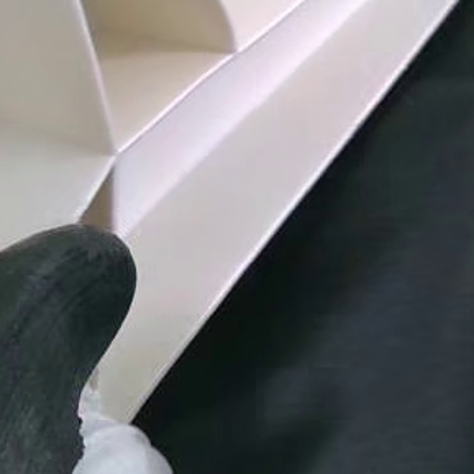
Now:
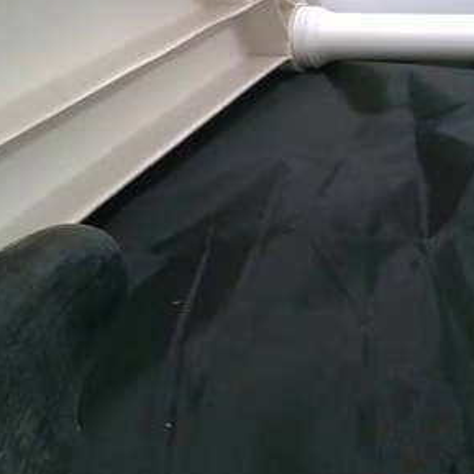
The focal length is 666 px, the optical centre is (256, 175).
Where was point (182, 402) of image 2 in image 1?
out of view
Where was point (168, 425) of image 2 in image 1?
out of view
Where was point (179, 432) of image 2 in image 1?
out of view
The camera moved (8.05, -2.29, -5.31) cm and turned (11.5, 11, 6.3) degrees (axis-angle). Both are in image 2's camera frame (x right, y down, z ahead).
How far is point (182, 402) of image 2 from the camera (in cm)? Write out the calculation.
Same point in image 1: out of view, so can't triangulate
Depth ≈ 20.4 cm
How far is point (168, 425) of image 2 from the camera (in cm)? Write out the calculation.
Same point in image 1: out of view, so can't triangulate
Depth ≈ 19.6 cm
